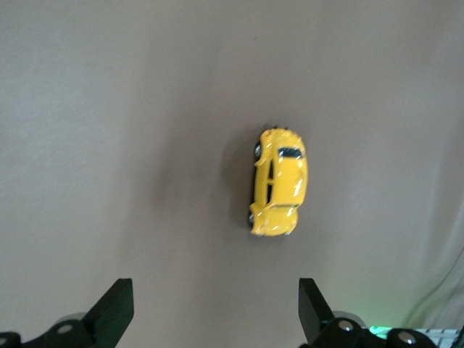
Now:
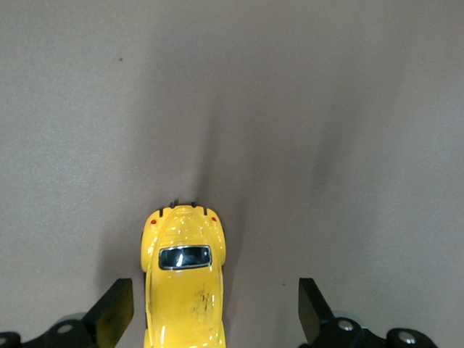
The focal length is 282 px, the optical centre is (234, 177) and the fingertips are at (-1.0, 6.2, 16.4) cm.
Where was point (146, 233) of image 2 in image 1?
[263, 140]
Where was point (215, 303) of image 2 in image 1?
[304, 179]
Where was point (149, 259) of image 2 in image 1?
[268, 152]
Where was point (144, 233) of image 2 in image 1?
[262, 140]
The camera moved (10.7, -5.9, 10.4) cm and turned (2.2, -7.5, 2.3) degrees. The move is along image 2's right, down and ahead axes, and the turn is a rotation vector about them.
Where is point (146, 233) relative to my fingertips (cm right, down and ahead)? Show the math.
Match in image 1: (263, 140)
Lens distortion: small
With the camera's turn undone = (263, 140) rotated by (-2.2, 7.5, -2.3) degrees = (299, 148)
Shift in x = 299 − 146 = 153 px
Pixels from centre = 299 − 234 = 65 px
Depth = (focal length × move right − pixels from centre × move ahead) ÷ shift = (282 × 10.7 − 65 × 10.4) ÷ 153 = (3017.4 − 676) ÷ 153 = 2341.4 ÷ 153 = 15.3 cm
Right of the camera = (x − centre x) × depth ÷ focal length = (146 − 234) × 15.3 ÷ 282 = -4.8 cm
Down from the camera = (y − centre y) × depth ÷ focal length = (233 − 177) × 15.3 ÷ 282 = 3.0 cm
From the fingertips = (right, down, depth) − fingertips = (-4.8, 3.0, 15.3) − (-1.0, 6.2, 16.4) = (-3.8, -3.2, -1.1) cm
If I closed now, would that point be between the fingertips? no
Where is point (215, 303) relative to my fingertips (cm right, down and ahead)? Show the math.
Match in image 1: (304, 179)
Lens distortion: small
With the camera's turn undone = (304, 179) rotated by (-2.2, 7.5, -2.3) degrees = (345, 186)
Shift in x = 345 − 215 = 130 px
Pixels from centre = 345 − 234 = 111 px
Depth = (focal length × move right − pixels from centre × move ahead) ÷ shift = (282 × 10.7 − 111 × 10.4) ÷ 130 = (3017.4 − 1154.4) ÷ 130 = 1863 ÷ 130 = 14.3 cm
Right of the camera = (x − centre x) × depth ÷ focal length = (215 − 234) × 14.3 ÷ 282 = -1.0 cm
Down from the camera = (y − centre y) × depth ÷ focal length = (303 − 177) × 14.3 ÷ 282 = 6.4 cm
From the fingertips = (right, down, depth) − fingertips = (-1.0, 6.4, 14.3) − (-1.0, 6.2, 16.4) = (0.0, 0.2, -2.1) cm
If I closed now, would that point be between the fingertips? yes
